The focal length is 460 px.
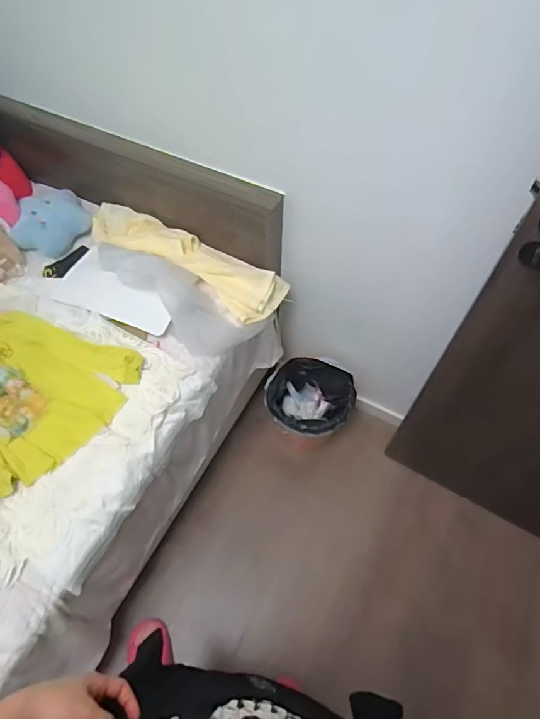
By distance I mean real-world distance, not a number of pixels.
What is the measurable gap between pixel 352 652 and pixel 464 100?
146.2 cm

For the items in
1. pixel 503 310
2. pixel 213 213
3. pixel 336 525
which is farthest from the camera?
pixel 336 525

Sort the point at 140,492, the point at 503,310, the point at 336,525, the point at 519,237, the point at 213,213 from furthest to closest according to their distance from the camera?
1. the point at 336,525
2. the point at 213,213
3. the point at 140,492
4. the point at 503,310
5. the point at 519,237

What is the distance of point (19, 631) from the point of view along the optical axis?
850mm

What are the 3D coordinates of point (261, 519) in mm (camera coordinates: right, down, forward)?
(-26, 499, 1436)

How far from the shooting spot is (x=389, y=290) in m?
1.302

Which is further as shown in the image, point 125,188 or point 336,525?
point 336,525

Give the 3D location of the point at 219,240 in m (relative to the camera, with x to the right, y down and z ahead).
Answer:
(-0.135, -0.319, 1.231)

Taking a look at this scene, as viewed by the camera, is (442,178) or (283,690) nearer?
(283,690)

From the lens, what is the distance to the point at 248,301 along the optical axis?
1188mm

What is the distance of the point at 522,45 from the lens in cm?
99.3

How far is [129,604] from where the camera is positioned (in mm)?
1298

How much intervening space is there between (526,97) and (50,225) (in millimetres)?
1214

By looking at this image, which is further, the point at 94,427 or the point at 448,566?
the point at 448,566

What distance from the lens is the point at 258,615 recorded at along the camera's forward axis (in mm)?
1332

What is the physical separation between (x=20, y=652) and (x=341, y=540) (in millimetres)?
887

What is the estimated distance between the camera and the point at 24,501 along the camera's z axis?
94.1 centimetres

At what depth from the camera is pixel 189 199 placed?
3.768ft

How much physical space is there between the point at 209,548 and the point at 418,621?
2.042 ft

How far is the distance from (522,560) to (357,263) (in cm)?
98.0

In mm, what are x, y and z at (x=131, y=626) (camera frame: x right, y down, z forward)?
(-385, 742, 1277)

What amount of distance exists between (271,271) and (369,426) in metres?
0.752

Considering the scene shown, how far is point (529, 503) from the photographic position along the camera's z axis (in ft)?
3.847
